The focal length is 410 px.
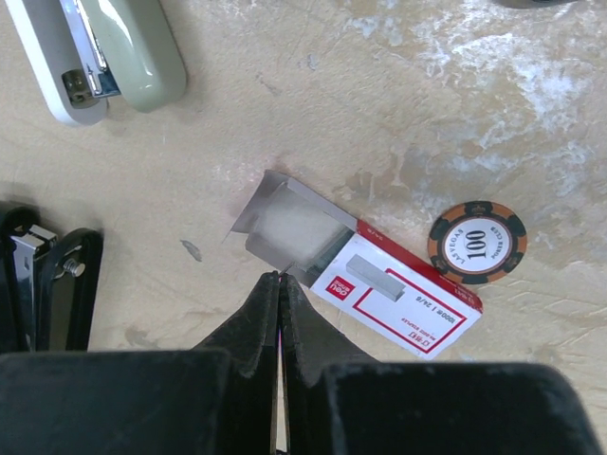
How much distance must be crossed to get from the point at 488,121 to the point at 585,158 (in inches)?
1.55

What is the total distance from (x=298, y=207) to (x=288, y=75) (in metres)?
0.057

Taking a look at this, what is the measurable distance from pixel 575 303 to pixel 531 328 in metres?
0.022

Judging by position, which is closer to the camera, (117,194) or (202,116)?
(202,116)

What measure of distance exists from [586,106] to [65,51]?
0.195 m

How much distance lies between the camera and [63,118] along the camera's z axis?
0.157 metres

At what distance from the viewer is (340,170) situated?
0.178 metres

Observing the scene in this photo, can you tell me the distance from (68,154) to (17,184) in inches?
1.56

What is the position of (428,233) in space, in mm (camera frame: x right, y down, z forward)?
(55, 3, 185)

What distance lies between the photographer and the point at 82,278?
0.212m

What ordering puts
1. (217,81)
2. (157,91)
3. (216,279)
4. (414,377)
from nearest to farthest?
1. (414,377)
2. (157,91)
3. (217,81)
4. (216,279)

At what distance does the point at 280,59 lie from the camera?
162mm

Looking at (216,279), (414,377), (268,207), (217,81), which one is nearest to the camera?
(414,377)

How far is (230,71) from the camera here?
0.548 feet

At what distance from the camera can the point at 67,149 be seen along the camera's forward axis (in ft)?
0.636

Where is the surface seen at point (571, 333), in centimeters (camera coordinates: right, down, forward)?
(12.5, 4.9, 19.6)

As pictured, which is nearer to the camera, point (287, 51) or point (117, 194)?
point (287, 51)

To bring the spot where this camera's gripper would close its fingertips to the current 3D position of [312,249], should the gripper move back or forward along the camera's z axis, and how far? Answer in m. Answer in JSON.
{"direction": "forward", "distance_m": 0.050}

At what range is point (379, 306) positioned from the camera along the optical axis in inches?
7.38

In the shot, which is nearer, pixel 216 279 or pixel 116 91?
pixel 116 91

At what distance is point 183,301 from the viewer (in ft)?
0.737

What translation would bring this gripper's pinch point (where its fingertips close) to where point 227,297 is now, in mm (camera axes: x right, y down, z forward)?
(-32, 9, 71)

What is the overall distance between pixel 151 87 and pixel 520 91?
0.443 ft

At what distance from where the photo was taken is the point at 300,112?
0.170 metres

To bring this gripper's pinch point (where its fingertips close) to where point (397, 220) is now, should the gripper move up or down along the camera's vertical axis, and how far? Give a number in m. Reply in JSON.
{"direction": "up", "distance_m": 0.031}

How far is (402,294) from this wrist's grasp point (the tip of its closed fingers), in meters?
0.063

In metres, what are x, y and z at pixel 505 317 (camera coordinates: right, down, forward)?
(0.095, 0.042, 0.198)
